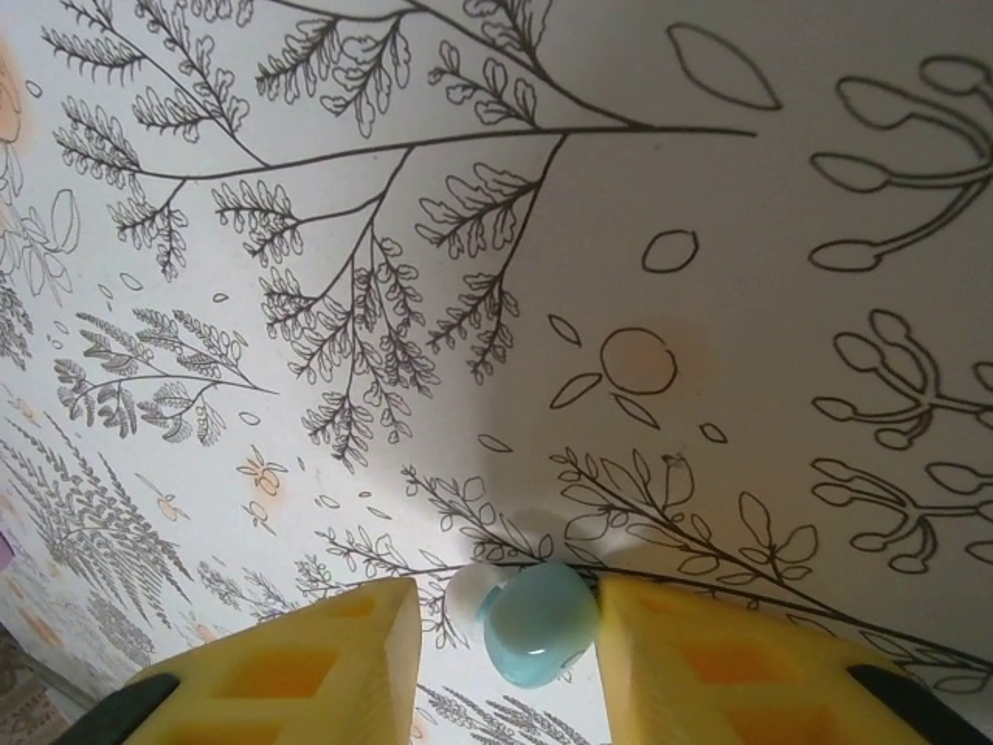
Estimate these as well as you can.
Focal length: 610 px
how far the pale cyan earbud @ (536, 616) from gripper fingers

Around 0.005 metres to the pale cyan earbud @ (536, 616).

